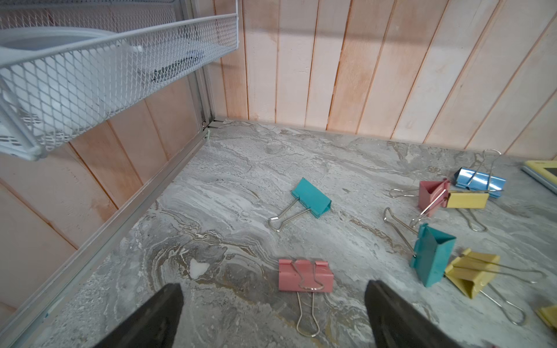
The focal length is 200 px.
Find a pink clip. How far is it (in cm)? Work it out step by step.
Position in the image: (302, 276)
Opposite edges: (278, 274), (333, 276)
Size in the image = √((333 − 278)² + (276 − 274)²) = 55 px
Physical size ≈ 5.0 cm
Distance = focal length × physical size ÷ size in the image = 200 × 5.0 ÷ 55 = 18.2 cm
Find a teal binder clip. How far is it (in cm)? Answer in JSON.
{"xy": [306, 193], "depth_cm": 26.1}
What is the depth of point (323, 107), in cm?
40.9
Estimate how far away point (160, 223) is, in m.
0.24
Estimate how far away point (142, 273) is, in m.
0.20
